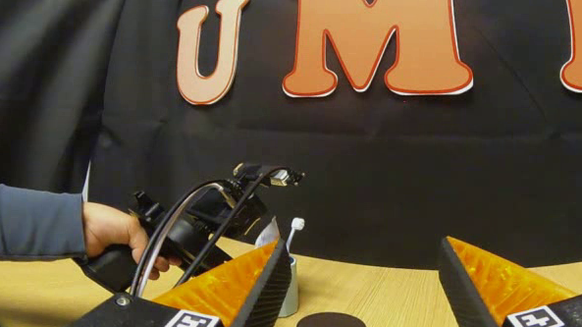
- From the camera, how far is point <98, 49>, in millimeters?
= 827
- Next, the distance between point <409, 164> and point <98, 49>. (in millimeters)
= 988
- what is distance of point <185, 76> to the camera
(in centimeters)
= 79.2
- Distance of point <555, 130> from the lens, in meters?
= 0.347
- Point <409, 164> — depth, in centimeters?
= 50.0
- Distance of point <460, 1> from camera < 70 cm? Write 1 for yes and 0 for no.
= 1
